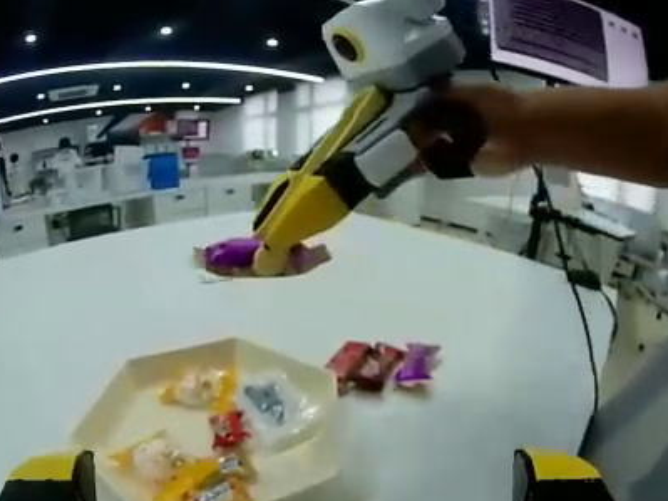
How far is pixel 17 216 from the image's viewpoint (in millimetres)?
1553

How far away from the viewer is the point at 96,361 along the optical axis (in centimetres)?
32.5

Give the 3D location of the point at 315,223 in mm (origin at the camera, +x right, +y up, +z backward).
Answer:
(-10, 15, -198)

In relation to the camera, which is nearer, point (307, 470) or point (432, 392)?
point (307, 470)

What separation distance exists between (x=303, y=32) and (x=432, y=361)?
17.265ft

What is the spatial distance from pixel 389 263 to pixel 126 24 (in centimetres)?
472.9

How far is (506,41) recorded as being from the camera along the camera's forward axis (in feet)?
2.604

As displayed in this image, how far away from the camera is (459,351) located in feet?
1.349

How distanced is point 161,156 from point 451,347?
253.5 cm

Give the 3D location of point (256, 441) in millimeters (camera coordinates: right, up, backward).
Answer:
(-58, -147, -240)

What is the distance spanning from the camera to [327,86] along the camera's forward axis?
5.756 metres

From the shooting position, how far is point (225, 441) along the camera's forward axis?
0.737ft

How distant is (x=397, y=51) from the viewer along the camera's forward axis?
0.187m

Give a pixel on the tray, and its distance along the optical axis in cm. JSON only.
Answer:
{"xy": [208, 436], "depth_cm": 24.0}

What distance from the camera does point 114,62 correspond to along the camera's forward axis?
157.89 inches

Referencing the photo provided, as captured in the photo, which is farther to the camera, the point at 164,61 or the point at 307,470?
the point at 164,61

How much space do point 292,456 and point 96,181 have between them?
2435 mm

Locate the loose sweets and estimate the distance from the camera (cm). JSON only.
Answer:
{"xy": [380, 364], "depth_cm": 35.0}

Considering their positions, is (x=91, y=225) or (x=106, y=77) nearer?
(x=91, y=225)
